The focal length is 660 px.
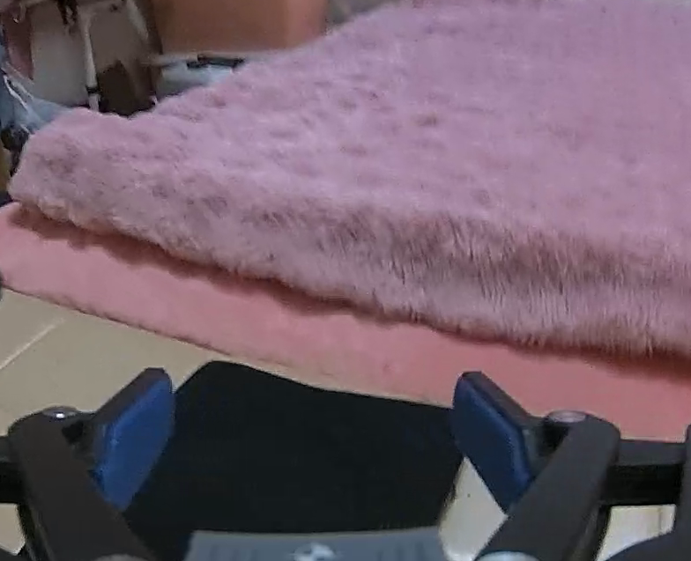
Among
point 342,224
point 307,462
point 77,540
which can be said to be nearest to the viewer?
point 77,540

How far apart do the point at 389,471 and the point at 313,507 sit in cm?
5.5

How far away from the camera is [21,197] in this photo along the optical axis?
75.9 centimetres

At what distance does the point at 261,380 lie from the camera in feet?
1.693

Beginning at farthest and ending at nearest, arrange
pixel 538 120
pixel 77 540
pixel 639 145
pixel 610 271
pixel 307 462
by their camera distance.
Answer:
pixel 538 120
pixel 639 145
pixel 610 271
pixel 307 462
pixel 77 540

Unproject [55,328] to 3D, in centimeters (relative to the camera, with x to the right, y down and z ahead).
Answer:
(-30.3, 5.5, 64.7)

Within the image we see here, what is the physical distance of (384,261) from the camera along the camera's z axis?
1.930 feet

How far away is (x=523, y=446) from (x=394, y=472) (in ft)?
1.097

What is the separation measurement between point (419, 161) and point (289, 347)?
0.247 metres

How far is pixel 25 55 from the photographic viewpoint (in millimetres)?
1620

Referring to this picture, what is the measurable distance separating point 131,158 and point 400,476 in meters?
0.469

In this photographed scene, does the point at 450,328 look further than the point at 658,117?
No

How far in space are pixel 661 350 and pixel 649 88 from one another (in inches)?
28.57

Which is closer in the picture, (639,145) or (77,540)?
(77,540)

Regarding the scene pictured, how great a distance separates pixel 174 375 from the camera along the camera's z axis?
57.9cm

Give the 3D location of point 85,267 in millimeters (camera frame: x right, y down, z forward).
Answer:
(-293, -12, 706)

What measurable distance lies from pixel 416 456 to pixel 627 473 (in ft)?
1.167

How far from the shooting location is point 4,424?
1.706 feet

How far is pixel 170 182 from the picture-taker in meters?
0.667

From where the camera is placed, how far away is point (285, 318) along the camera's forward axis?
0.621 m

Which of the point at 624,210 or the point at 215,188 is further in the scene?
the point at 215,188

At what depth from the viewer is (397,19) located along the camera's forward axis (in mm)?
1670

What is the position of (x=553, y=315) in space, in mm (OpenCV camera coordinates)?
(174, 31, 534)
